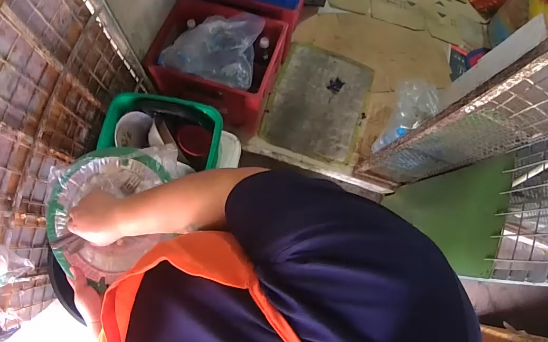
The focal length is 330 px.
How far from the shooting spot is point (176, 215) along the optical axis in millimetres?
400

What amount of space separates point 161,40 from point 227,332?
1011mm

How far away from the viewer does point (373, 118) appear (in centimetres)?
130.6

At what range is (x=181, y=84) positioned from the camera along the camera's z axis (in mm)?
977

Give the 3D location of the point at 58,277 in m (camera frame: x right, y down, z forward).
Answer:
(-0.468, 0.231, 0.570)

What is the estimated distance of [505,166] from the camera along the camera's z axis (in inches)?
25.73

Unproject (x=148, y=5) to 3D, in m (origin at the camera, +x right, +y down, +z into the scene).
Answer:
(-0.361, -0.478, 0.806)

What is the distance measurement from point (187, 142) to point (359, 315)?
2.025 feet

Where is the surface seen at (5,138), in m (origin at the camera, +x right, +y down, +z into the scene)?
(-0.463, -0.058, 0.418)

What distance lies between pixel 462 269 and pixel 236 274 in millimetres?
642

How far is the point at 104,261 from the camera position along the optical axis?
0.48 metres

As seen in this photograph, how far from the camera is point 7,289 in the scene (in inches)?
18.17

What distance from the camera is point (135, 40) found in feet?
2.68

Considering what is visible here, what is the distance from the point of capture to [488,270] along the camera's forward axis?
0.58 metres

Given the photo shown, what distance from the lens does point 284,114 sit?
1.26 meters
